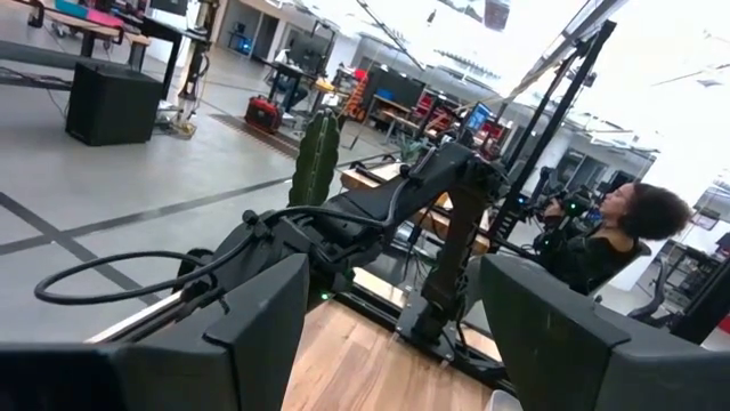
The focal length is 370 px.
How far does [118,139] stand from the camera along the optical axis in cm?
315.5

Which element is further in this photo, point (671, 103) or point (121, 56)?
point (671, 103)

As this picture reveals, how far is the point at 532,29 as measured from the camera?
4.283 meters

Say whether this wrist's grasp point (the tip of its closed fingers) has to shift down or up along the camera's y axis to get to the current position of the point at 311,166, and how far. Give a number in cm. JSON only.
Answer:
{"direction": "up", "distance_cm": 9.1}

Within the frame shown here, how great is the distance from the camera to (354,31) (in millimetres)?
5034

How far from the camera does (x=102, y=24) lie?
9.982 ft

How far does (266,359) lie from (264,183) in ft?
12.621

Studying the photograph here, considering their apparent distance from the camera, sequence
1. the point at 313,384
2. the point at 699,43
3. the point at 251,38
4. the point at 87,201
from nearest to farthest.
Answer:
the point at 313,384 < the point at 87,201 < the point at 699,43 < the point at 251,38

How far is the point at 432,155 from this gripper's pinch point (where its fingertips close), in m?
0.429

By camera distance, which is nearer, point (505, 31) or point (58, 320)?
point (58, 320)

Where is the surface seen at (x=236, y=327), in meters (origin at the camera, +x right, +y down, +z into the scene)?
(-0.022, 0.020, 0.063)

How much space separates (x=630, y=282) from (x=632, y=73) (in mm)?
2451

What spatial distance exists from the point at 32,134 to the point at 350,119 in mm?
3452

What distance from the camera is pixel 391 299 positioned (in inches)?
33.70

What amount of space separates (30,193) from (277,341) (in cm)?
284.0

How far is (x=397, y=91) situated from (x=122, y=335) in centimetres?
489.8

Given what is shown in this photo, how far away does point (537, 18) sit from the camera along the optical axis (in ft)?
13.510

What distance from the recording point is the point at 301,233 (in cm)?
35.9

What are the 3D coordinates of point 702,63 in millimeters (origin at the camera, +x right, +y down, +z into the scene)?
(3443, -1490, 3760)

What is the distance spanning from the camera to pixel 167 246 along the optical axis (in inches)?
86.99

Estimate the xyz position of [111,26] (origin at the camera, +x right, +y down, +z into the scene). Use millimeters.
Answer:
(-2196, -1555, 3129)

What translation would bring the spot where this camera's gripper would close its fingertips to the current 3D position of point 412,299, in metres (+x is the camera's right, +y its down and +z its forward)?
(0.094, 0.192, 0.746)

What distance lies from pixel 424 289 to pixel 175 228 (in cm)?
216.7

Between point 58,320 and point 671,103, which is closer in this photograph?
point 58,320

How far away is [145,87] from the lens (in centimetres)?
315.7

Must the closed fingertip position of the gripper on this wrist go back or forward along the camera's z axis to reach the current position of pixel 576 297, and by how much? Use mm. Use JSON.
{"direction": "back", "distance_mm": 32}

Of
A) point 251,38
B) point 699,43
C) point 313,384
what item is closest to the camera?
point 313,384
